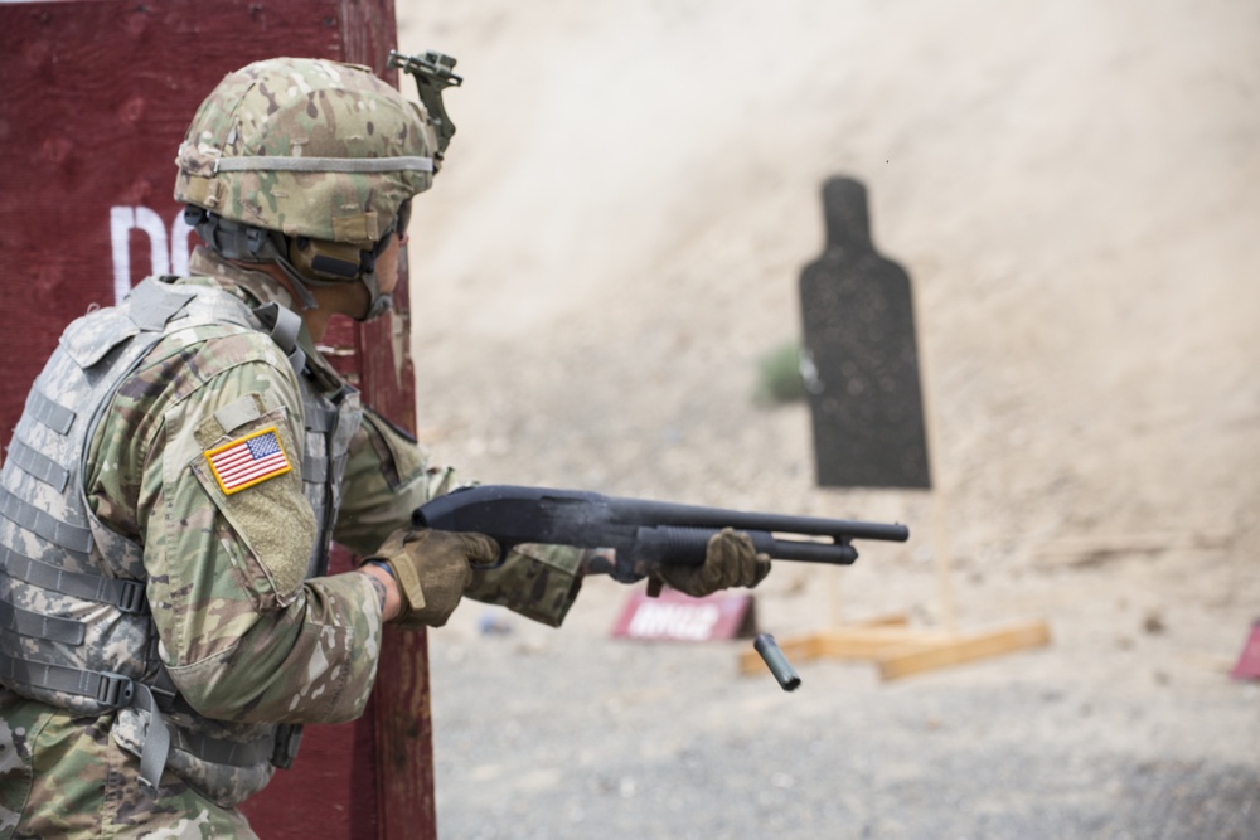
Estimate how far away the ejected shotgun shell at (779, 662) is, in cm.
512.9
